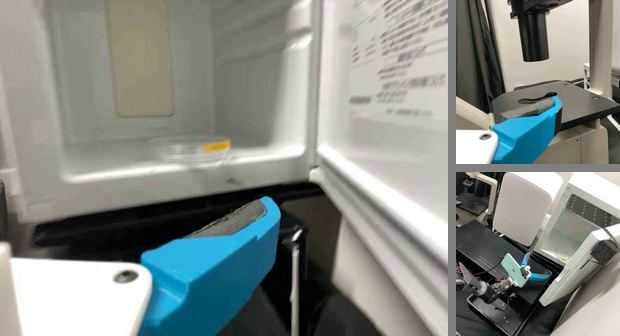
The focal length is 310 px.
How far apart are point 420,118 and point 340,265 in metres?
0.236

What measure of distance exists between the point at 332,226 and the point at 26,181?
326mm

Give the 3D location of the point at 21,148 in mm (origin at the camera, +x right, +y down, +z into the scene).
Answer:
(-166, -16, 261)

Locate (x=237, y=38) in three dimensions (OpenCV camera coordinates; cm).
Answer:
(2.2, -20.3, 50.0)

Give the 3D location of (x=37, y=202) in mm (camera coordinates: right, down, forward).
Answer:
(-160, 29, 272)

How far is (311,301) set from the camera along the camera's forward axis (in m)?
0.366

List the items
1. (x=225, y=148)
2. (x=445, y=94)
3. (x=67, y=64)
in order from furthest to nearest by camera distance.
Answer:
(x=67, y=64), (x=225, y=148), (x=445, y=94)

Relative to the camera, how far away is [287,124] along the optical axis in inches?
15.58

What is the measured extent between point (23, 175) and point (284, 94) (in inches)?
11.60

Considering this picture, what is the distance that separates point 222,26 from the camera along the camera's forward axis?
21.21 inches

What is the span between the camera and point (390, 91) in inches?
9.62

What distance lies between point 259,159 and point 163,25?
338 mm

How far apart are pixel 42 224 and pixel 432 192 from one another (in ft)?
1.012

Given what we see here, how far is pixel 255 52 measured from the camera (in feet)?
1.488

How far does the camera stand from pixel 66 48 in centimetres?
51.1

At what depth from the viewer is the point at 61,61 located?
0.511 metres

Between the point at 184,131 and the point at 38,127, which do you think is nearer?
the point at 38,127

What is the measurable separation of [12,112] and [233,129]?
0.349m

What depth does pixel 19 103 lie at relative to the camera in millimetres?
254

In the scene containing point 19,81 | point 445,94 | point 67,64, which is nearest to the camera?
point 445,94

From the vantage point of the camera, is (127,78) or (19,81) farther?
(127,78)

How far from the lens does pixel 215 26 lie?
560 millimetres

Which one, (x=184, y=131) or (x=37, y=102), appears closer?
(x=37, y=102)
